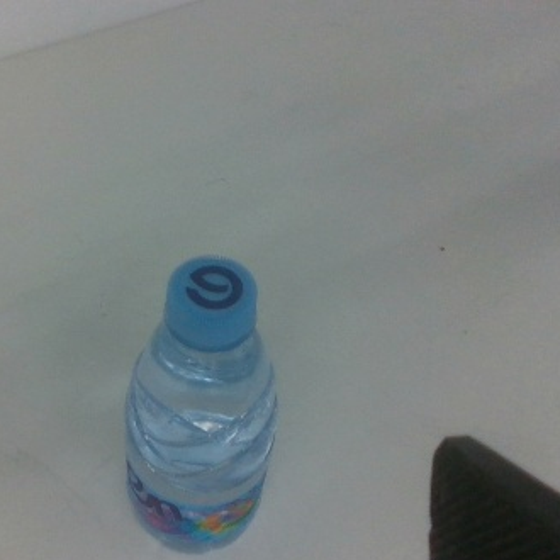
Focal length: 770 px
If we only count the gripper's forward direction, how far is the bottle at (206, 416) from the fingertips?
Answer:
To be level with the bottle at (206, 416), the gripper must still advance 163 mm.
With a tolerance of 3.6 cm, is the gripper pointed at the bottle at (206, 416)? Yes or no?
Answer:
No.
